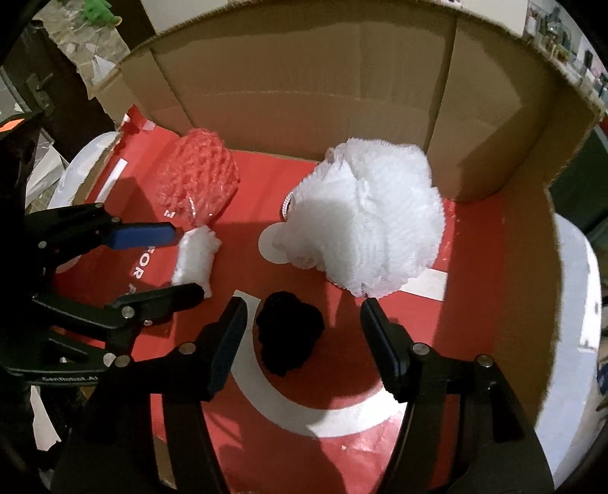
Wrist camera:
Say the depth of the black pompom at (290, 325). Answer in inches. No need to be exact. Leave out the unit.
5
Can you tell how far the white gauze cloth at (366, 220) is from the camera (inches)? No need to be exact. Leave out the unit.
4
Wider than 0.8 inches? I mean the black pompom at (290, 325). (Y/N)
Y.
